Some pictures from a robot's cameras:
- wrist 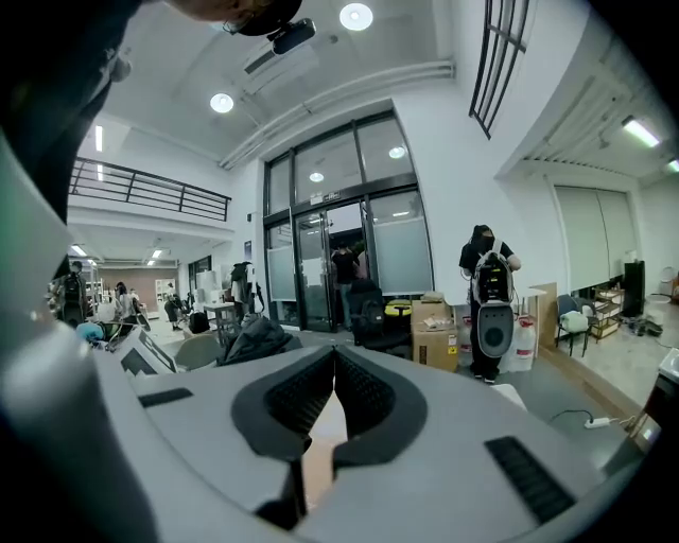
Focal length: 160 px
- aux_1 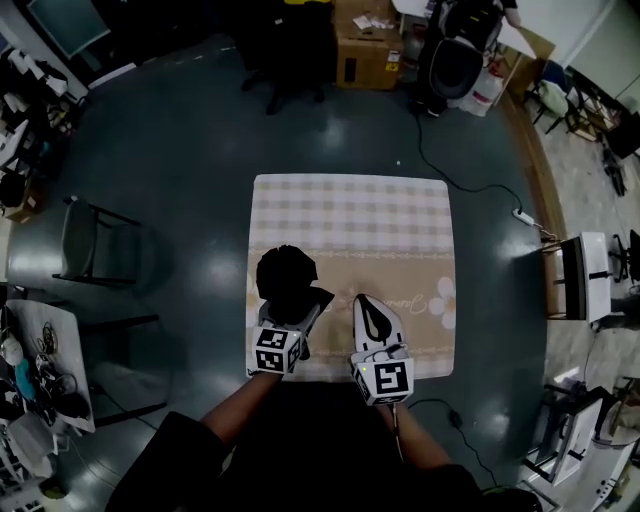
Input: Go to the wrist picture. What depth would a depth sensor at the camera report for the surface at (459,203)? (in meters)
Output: approx. 1.82 metres
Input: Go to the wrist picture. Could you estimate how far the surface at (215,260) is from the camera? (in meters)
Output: approx. 4.06 metres
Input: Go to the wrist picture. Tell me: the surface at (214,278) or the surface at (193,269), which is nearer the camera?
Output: the surface at (214,278)
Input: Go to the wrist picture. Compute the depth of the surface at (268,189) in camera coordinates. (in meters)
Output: approx. 3.59 metres
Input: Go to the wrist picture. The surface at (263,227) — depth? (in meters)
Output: approx. 3.51 metres
